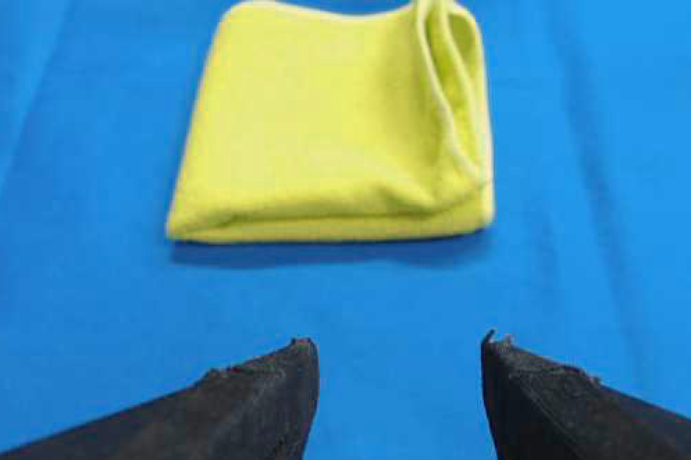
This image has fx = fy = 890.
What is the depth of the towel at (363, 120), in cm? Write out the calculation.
True span ≈ 13.8 cm
Opposite edges: (191, 122), (489, 120)
Span in pixels = √((489 - 191)² + (122 - 120)²) = 298 px
Depth = focal length × true span / span in pixels = 890 × 13.8 / 298 = 41.2 cm
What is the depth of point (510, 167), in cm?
41.6
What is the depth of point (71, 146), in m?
0.44
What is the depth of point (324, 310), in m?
0.37
